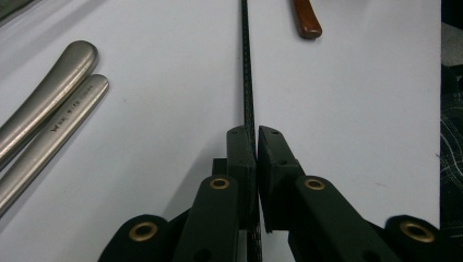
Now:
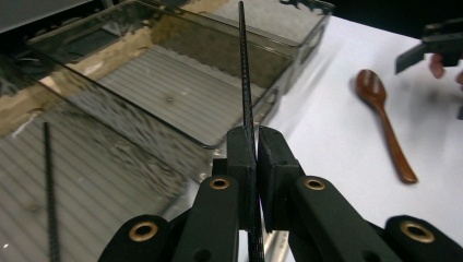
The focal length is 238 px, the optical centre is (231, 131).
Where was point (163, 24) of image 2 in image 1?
out of view
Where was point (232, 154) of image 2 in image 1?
on the gripper
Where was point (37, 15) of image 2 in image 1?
out of view
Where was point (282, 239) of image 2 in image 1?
[66, 119]
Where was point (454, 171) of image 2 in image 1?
[375, 25]
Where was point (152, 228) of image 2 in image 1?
on the gripper
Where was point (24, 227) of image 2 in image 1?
out of view
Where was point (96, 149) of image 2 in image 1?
out of view
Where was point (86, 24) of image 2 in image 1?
out of view
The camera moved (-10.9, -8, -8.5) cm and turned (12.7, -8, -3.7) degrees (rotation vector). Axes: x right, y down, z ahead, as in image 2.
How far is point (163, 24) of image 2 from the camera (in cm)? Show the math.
In image 1: out of view, so can't triangulate
Estimated depth ≈ 35.3 cm
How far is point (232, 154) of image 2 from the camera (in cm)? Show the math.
In image 1: it moves with the camera, so can't triangulate
Estimated depth ≈ 8.2 cm
